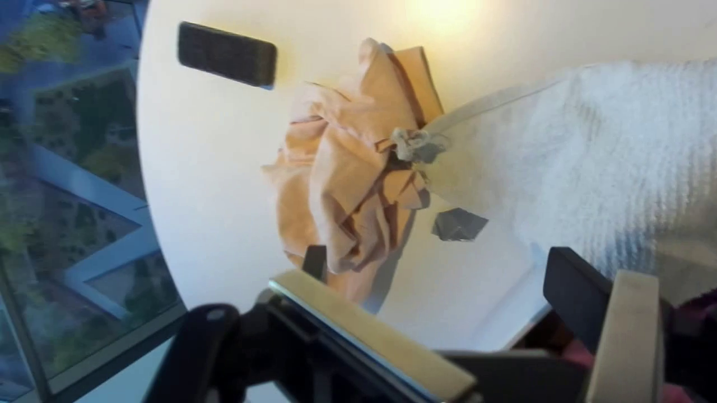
| estimated depth of pixel x=317, y=76 (centimeters) | 46.1 |
| pixel x=291, y=226 distance to camera (centimeters) | 44.8 |
| distance pixel x=291, y=226 to pixel x=187, y=356 (centimeters) | 36.2 |
| lens-to-pixel x=526, y=81 distance (centimeters) | 36.6 |
| pixel x=394, y=22 range from camera (centimeters) | 40.5 |
